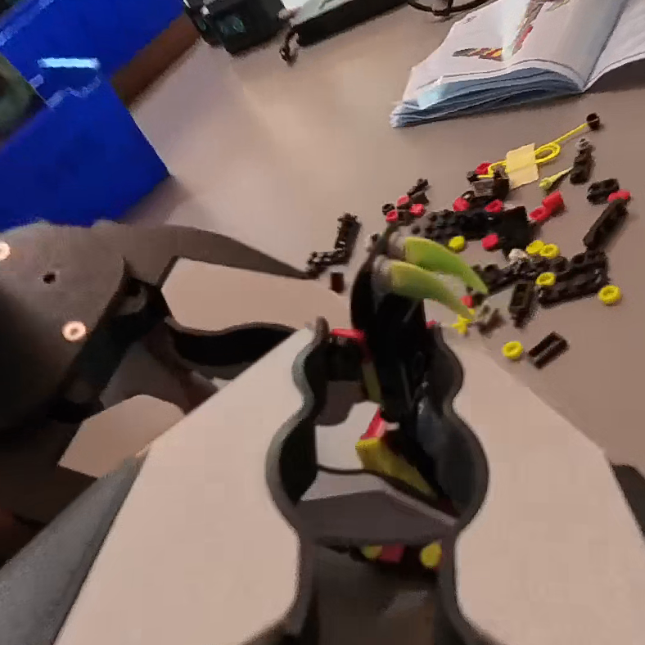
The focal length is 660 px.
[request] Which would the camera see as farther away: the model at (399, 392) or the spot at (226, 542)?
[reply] the model at (399, 392)
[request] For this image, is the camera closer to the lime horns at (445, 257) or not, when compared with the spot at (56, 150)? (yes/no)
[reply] yes
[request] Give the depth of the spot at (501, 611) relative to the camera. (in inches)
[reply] approx. 2.7in
